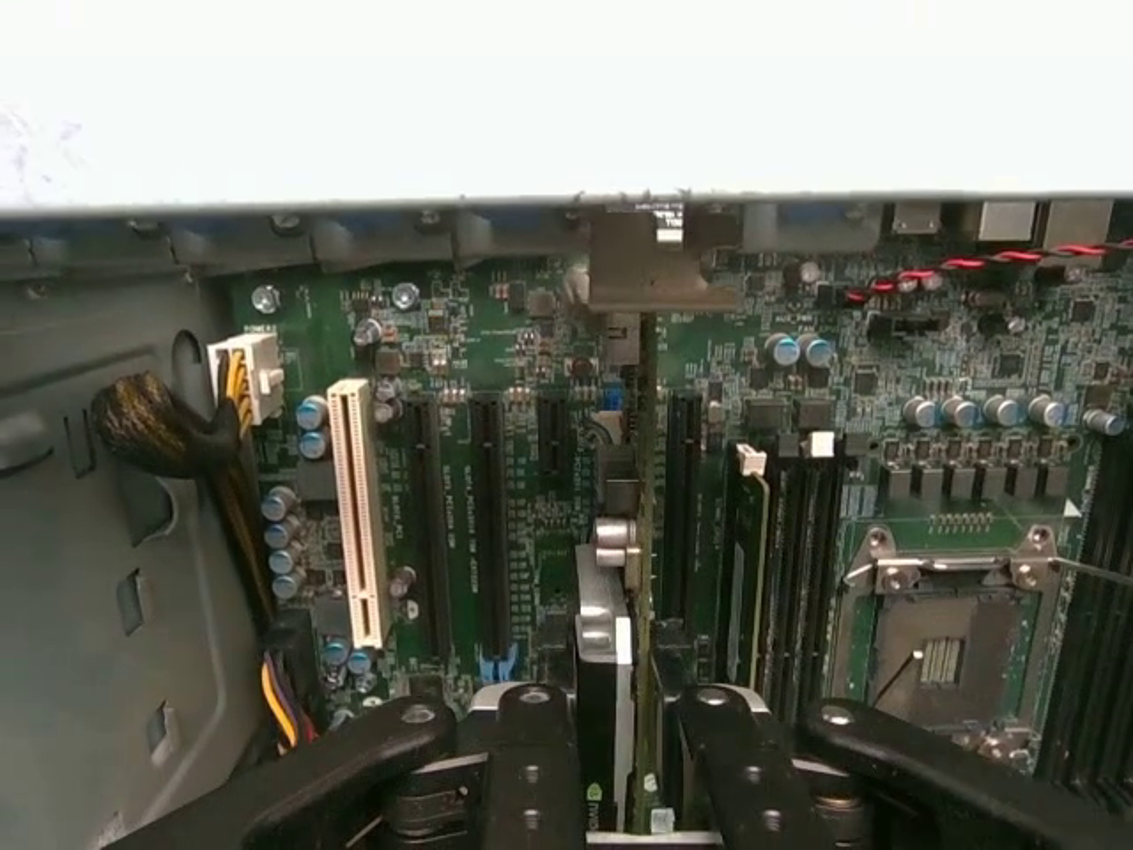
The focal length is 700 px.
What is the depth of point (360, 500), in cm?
21.2
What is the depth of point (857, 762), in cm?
9.3
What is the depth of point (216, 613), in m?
0.21
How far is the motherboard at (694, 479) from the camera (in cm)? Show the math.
Actual span ~ 27.7 cm
Edge pixels: (255, 449), (1090, 506)
Span in pixels = sqrt((1090 - 255)**2 + (506 - 449)**2) = 837 px
Distance from the camera = focal length * actual span / span in pixels = 700 * 27.7 / 837 = 23.2 cm
